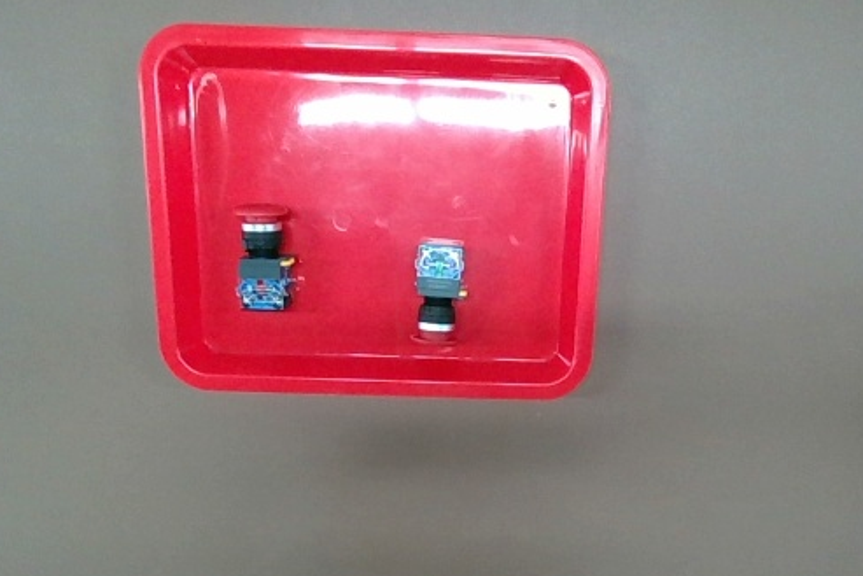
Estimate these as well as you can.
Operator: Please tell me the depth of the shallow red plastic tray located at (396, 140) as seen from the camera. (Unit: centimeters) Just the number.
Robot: 51.2
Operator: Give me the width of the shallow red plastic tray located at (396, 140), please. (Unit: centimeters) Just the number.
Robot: 32.9
